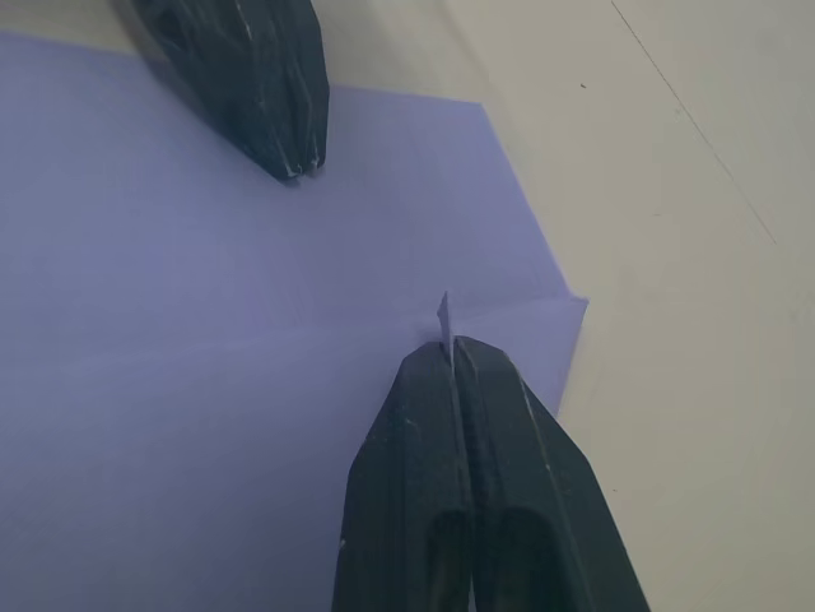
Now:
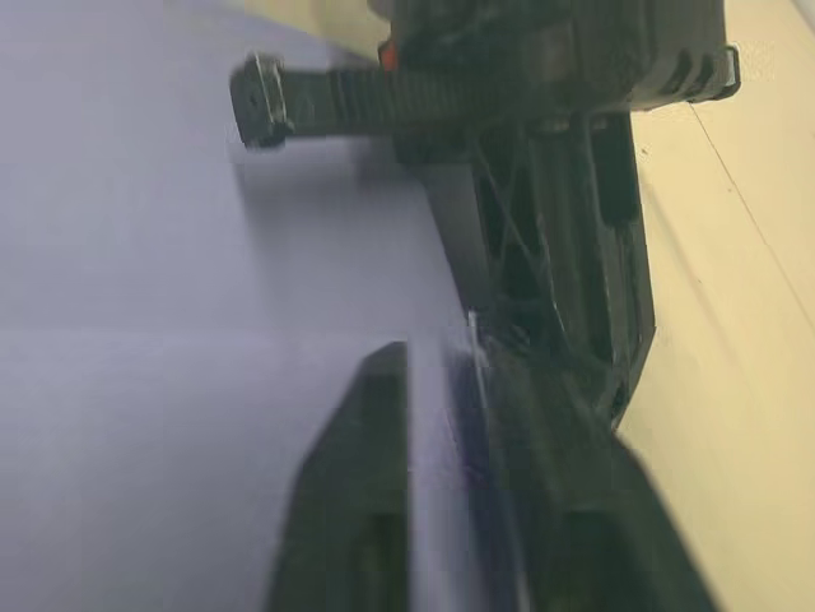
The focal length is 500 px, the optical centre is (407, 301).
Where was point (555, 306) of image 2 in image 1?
moved
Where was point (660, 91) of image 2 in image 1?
moved
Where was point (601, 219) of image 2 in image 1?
moved
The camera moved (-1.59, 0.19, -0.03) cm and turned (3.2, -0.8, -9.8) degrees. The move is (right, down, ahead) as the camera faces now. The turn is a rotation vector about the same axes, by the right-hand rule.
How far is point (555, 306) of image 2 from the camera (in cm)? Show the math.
Match in image 1: it moved, so can't triangulate
Estimated depth ≈ 10.3 cm
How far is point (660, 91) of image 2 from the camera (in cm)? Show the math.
Match in image 1: it moved, so can't triangulate
Estimated depth ≈ 9.1 cm
